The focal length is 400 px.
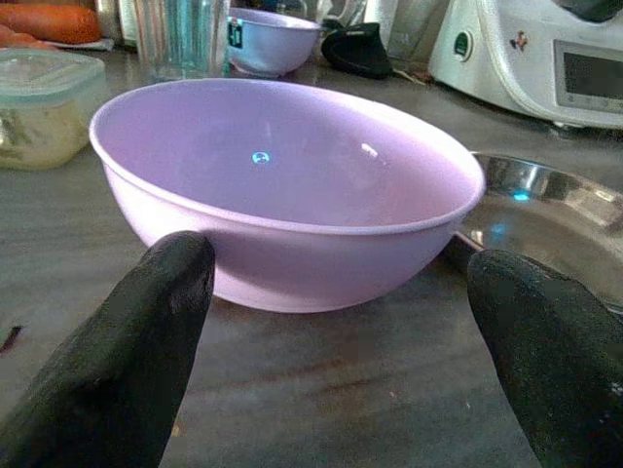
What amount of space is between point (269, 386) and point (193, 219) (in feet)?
0.21

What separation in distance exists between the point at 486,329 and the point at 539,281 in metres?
0.02

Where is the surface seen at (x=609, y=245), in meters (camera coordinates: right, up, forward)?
(0.190, -0.007, 0.252)

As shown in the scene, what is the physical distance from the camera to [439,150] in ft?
0.56

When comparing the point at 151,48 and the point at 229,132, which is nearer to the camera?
the point at 229,132

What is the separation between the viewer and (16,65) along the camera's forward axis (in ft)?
0.75

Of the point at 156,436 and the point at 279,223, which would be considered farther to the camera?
the point at 279,223

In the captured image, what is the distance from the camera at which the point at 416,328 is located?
0.16 metres

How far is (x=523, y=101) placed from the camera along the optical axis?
459 mm

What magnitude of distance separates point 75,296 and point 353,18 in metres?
0.58

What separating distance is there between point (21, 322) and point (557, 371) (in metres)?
0.16

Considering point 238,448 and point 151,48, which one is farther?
point 151,48

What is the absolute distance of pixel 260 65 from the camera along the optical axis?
458mm

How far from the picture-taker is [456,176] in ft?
0.51

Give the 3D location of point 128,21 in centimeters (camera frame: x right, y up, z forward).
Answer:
(-22.4, 25.4, 46.8)

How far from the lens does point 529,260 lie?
0.09 m

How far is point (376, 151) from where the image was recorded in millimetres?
197
